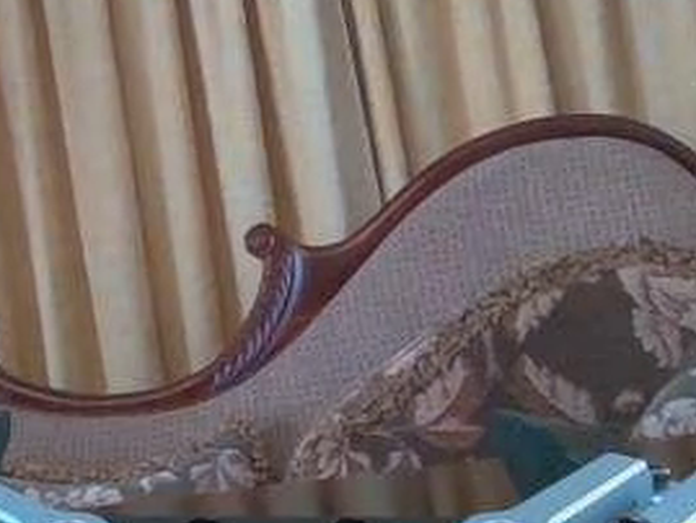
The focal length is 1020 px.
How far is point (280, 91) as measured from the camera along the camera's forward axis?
2.242m

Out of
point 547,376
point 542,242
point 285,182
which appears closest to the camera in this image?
point 547,376

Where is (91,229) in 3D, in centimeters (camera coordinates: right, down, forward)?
(-58.6, -7.4, 227.5)

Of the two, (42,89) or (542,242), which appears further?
(42,89)

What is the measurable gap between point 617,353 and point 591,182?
36.3cm

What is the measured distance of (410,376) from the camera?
4.995 ft

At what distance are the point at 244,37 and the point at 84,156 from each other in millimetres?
457

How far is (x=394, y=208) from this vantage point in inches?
70.71

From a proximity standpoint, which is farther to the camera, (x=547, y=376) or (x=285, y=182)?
(x=285, y=182)

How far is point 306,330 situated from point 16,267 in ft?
2.867

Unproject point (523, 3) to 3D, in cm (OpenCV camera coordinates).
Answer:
(38.6, -57.3, 228.2)

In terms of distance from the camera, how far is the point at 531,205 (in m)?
1.718

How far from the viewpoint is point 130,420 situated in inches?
68.30

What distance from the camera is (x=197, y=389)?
1757 millimetres

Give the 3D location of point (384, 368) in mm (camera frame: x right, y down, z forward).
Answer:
(52, 161, 1579)

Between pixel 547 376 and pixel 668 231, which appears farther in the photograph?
pixel 668 231

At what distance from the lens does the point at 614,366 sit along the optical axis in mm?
1467

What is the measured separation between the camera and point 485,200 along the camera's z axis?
1737mm

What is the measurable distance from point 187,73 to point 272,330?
76.7 centimetres

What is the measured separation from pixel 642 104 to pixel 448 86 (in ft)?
1.369

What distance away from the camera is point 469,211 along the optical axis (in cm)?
173.6

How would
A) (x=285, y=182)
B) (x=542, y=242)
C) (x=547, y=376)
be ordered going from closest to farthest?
(x=547, y=376)
(x=542, y=242)
(x=285, y=182)

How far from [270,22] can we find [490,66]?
1.648ft
